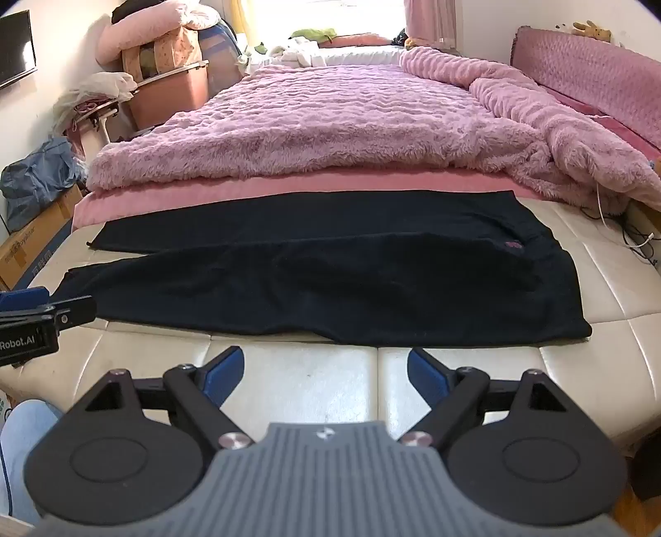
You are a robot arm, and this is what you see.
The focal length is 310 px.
[request] Tell me if the spot at [397, 98] is nearer to the camera than 160 centimetres. Write 1 for yes and 0 for no.
[reply] 1
[request] is the spot at [395, 84] nearer to camera compared to the spot at [196, 27]
Write 1 for yes and 0 for no.
[reply] 1
[request] In this picture, how far from the camera is the spot at [439, 72]? Roughly is fine.
[reply] around 131 centimetres
[request] In this picture, how far from the camera is the spot at [221, 310]? Roughly is fine.
[reply] around 39 centimetres
[request] Which is the far one, the spot at [443, 244] or the spot at [334, 20]?
[reply] the spot at [334, 20]
